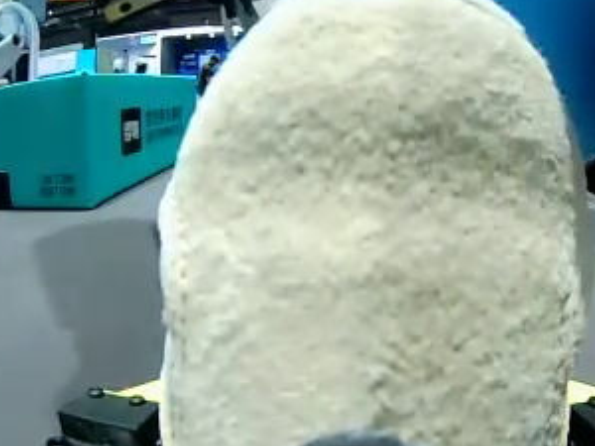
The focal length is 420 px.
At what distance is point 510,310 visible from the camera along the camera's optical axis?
0.153 feet

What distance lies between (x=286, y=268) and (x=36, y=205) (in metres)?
0.47

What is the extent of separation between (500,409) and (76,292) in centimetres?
25.4

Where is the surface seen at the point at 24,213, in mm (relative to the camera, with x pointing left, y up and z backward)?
(313, 11, -403)

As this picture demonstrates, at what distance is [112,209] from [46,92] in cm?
14.6

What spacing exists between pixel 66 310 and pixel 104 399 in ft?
0.55

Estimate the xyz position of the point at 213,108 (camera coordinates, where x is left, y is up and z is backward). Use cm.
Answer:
(1.2, 1.6, -5.7)

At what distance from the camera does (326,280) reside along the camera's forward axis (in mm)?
49

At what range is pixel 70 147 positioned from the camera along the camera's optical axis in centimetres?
38.9

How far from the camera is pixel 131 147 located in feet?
1.60

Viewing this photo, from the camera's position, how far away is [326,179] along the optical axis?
5.1 centimetres

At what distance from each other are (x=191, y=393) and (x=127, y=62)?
15.336 feet

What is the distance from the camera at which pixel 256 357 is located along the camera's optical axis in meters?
0.05

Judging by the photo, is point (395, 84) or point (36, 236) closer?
point (395, 84)

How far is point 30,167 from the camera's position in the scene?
1.303 ft

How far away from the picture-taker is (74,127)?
38.3cm

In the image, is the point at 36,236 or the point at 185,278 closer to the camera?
the point at 185,278

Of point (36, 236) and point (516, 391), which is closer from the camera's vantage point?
point (516, 391)

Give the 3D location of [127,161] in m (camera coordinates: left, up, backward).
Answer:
(0.210, 0.073, -0.482)

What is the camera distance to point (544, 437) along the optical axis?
0.05 m
